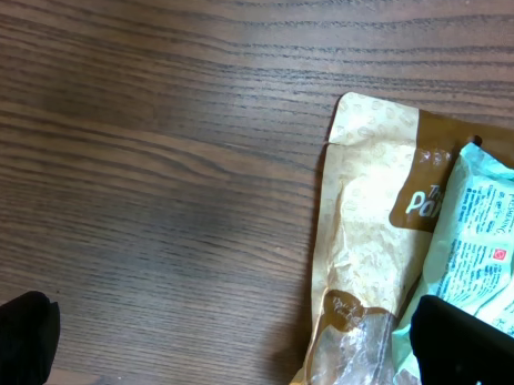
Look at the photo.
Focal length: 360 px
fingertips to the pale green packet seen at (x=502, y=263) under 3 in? No.
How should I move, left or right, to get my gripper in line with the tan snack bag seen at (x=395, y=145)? Right.
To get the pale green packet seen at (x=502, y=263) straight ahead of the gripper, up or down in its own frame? Down.
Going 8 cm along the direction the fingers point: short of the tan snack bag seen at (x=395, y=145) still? Yes.
